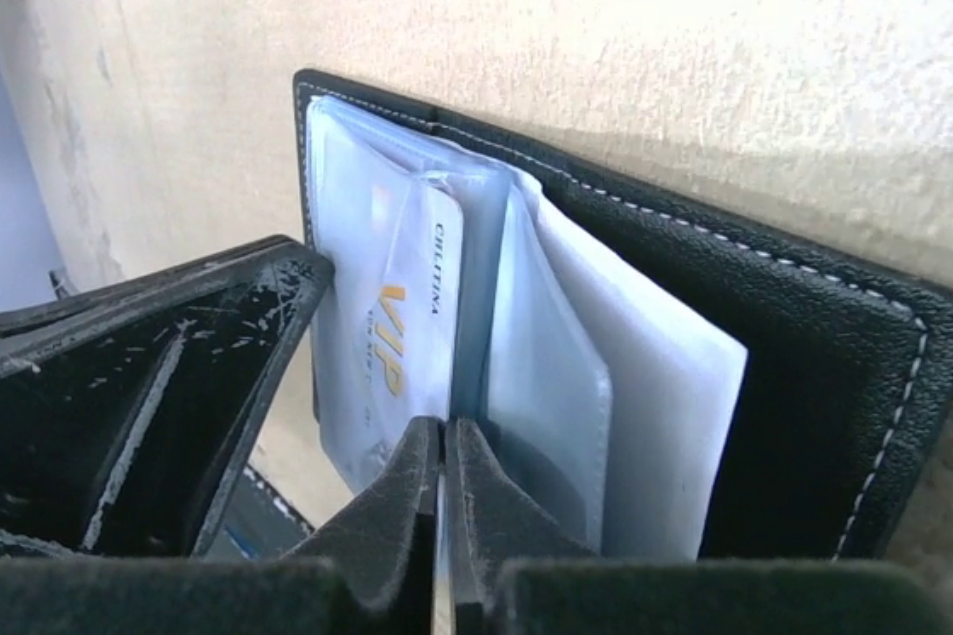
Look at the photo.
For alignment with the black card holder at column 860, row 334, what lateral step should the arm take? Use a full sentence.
I need to move sideways to line up with the black card holder at column 860, row 334, and the move is 2 inches to the right.
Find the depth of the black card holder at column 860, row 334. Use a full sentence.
The depth at the black card holder at column 860, row 334 is 3 inches.
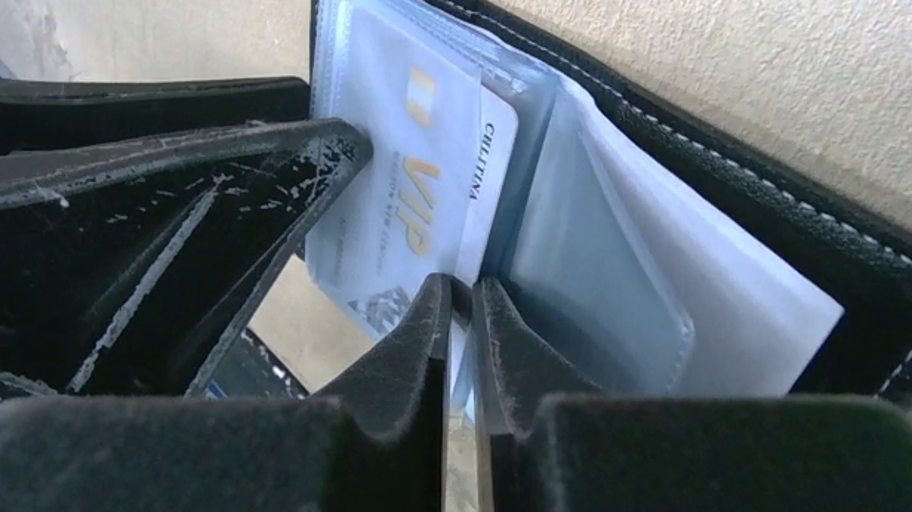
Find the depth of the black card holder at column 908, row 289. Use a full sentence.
The depth at the black card holder is 3 inches.
